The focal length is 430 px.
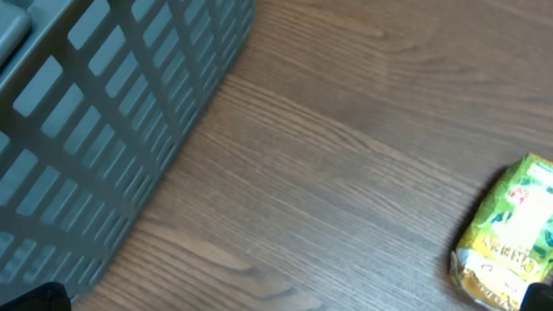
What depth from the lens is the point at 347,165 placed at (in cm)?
40.8

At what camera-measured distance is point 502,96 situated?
1.415ft

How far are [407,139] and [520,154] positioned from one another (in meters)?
0.110

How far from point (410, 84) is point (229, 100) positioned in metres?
0.187

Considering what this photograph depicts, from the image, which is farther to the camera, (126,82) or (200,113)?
(200,113)

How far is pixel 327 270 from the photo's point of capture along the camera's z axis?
374 millimetres

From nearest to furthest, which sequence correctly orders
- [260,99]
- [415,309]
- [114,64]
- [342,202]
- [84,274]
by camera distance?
[114,64] < [84,274] < [415,309] < [342,202] < [260,99]

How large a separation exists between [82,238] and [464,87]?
37.9 centimetres

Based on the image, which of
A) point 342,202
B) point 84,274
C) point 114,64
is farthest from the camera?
point 342,202

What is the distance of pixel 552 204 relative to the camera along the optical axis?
35.1 cm

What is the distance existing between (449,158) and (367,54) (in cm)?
13.8

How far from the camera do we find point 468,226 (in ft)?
1.261

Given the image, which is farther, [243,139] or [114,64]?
[243,139]

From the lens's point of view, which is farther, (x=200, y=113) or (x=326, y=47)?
(x=326, y=47)

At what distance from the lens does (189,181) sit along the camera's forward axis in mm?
406

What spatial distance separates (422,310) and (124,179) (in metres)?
0.266

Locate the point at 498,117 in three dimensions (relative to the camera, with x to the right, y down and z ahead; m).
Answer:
(0.224, -0.038, 0.423)

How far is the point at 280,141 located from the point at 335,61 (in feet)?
0.357

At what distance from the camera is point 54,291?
91 millimetres

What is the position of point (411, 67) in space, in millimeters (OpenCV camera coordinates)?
(142, -93, 445)

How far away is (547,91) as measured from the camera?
43.2cm

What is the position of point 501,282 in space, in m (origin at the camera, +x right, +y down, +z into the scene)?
(0.176, 0.100, 0.328)

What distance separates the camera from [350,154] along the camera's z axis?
412 millimetres
